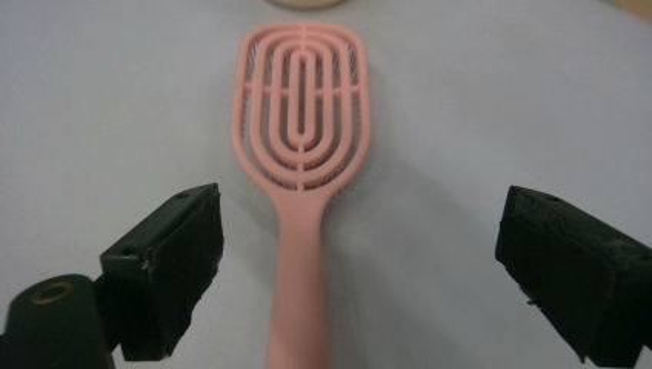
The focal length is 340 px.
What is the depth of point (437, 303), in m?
0.172
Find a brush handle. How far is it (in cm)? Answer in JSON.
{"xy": [297, 349], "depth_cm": 13.5}
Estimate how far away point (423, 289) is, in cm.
17.4
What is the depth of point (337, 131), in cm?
17.9
